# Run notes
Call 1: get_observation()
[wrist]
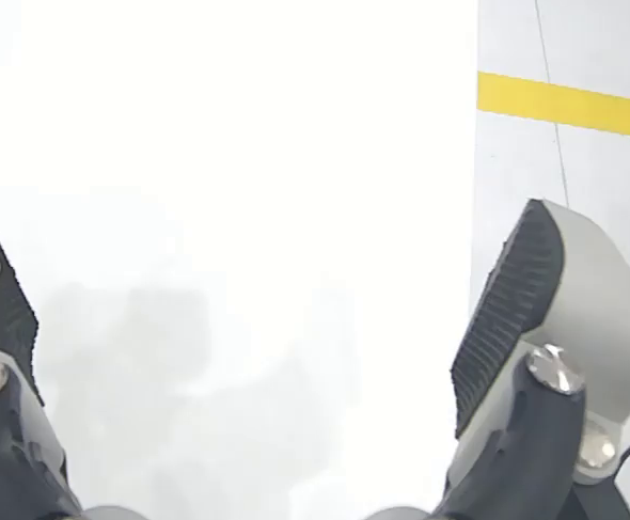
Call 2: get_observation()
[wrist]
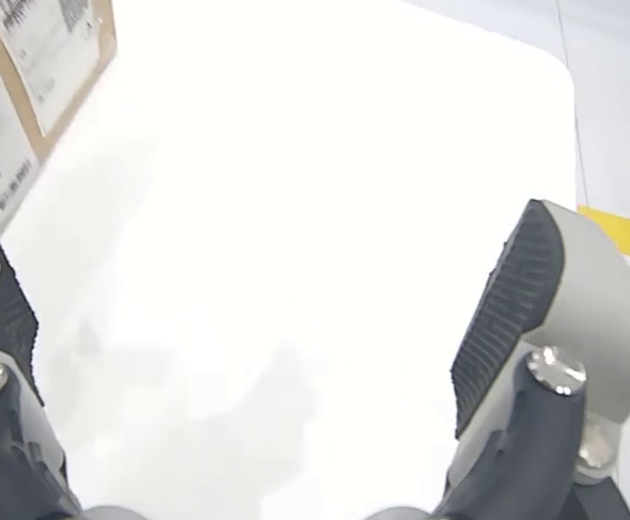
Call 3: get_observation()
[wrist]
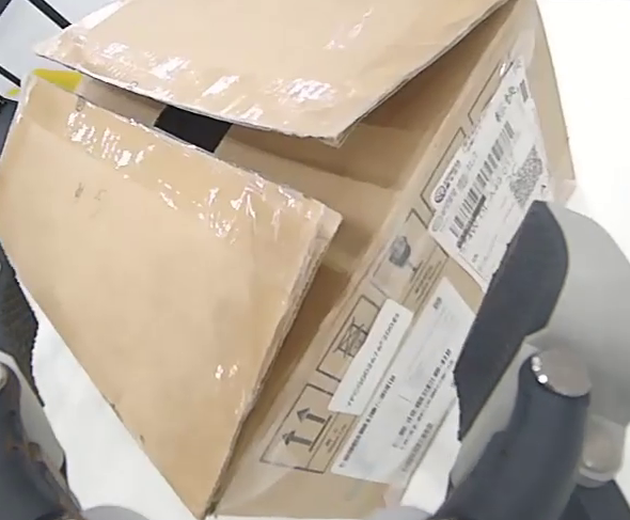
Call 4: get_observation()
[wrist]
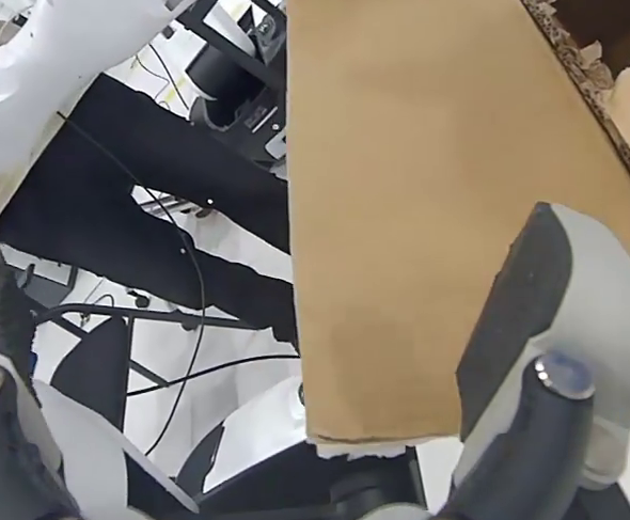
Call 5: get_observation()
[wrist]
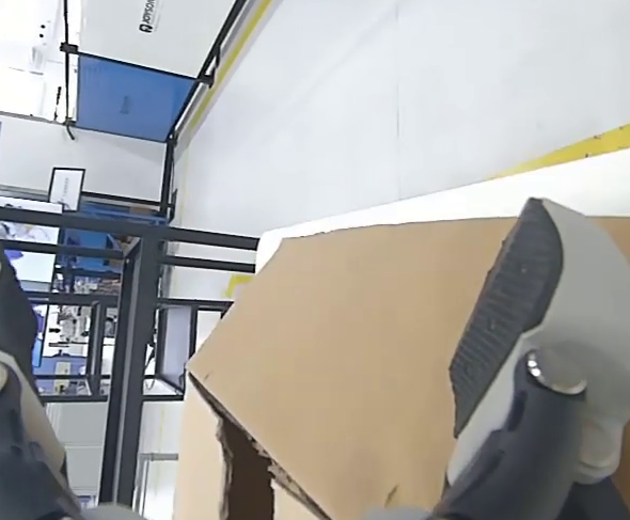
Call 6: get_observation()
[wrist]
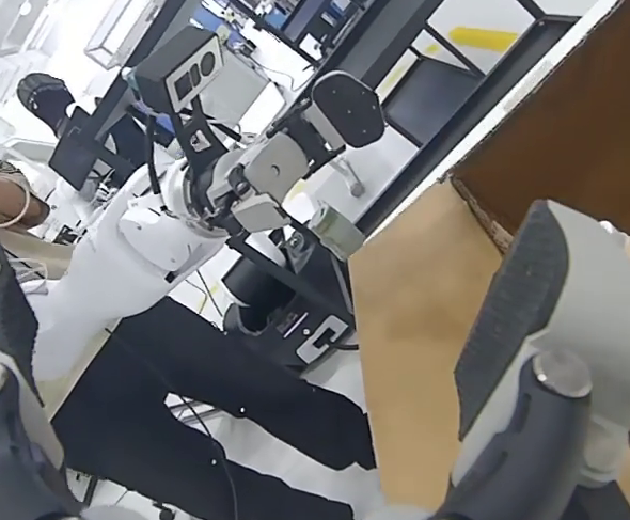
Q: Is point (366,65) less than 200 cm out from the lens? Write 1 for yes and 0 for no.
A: 1
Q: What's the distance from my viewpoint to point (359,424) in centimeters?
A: Approx. 125.6 cm.
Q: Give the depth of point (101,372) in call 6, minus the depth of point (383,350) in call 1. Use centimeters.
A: 67.6 cm.
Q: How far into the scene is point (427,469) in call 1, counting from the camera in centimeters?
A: Approx. 23.2 cm.
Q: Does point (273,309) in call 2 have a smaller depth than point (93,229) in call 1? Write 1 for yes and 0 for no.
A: 0
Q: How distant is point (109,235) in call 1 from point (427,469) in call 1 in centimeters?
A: Approx. 17.0 cm.
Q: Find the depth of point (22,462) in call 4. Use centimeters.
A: Approx. 7.1 cm.
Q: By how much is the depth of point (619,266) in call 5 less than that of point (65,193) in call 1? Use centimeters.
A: 14.6 cm.
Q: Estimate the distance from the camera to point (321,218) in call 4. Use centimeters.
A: Approx. 22.3 cm.
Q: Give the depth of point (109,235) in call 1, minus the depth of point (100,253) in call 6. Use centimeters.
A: -29.1 cm.
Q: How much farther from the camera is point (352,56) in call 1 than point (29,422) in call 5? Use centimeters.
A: 20.1 cm.
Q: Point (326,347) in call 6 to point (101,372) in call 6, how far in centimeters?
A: Approx. 96.0 cm.
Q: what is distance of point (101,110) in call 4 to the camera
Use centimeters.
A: Approx. 86.9 cm.
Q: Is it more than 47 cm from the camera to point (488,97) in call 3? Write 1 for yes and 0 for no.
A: 0
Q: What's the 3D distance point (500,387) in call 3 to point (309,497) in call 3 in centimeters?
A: Approx. 17.8 cm.
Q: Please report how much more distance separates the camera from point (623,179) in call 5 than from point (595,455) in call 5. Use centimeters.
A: Approx. 16.2 cm.
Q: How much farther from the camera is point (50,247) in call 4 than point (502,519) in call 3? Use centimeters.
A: 81.5 cm.
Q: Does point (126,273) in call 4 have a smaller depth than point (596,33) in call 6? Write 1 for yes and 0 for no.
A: 0
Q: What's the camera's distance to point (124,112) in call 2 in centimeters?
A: Approx. 32.5 cm.
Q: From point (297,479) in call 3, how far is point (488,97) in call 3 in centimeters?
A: Approx. 17.3 cm.
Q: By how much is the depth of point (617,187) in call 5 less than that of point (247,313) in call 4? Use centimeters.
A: 89.8 cm.
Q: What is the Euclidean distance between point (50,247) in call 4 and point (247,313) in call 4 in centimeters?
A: Approx. 43.0 cm.
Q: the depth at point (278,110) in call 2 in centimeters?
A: Approx. 34.8 cm.
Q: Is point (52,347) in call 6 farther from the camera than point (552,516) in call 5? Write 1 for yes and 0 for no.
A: 1
